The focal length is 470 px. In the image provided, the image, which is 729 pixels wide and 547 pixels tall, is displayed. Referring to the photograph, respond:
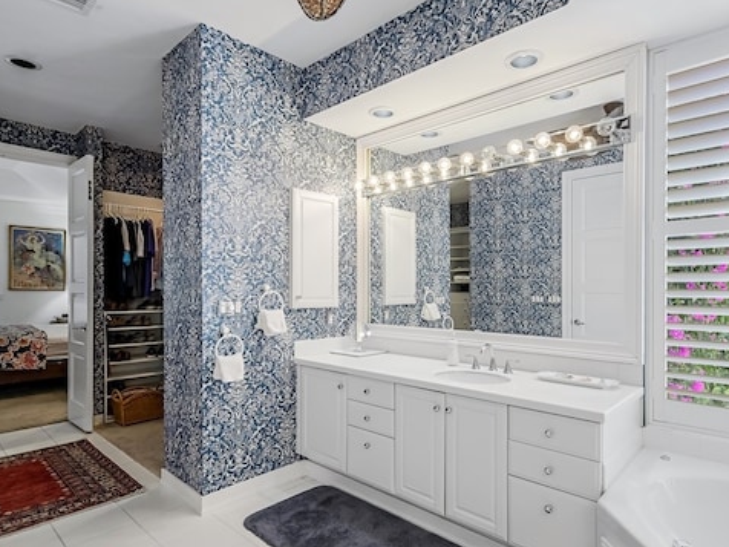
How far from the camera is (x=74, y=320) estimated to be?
461cm

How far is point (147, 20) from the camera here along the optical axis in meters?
2.75

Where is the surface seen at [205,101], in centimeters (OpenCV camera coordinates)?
(-90, -98, 280)

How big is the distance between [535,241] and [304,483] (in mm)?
2108

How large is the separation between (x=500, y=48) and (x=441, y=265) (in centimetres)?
130

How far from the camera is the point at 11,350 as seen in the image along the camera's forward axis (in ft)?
18.2

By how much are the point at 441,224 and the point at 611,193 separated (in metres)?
1.07

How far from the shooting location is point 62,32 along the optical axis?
9.56 feet

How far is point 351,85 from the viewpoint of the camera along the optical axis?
9.54 ft

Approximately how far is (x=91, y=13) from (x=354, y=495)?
10.2ft

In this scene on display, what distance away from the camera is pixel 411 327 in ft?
10.7

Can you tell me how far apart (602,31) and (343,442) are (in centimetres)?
253

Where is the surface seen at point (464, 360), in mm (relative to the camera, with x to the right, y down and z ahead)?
(622, 538, 2857)

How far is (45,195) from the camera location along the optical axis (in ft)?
26.2

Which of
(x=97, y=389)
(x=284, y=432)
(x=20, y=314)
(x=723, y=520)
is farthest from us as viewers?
(x=20, y=314)

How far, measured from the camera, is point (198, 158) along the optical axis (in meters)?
2.79

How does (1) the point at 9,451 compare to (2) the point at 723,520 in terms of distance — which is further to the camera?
(1) the point at 9,451

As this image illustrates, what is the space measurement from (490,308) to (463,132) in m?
1.12

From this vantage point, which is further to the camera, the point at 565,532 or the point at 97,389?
the point at 97,389

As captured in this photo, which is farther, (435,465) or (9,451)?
(9,451)

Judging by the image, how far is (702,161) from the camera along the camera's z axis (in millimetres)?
2033

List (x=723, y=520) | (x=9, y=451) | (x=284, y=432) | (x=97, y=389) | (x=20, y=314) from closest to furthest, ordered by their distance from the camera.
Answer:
(x=723, y=520), (x=284, y=432), (x=9, y=451), (x=97, y=389), (x=20, y=314)

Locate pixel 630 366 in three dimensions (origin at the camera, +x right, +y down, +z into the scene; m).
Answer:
(1.28, 0.45, 2.20)
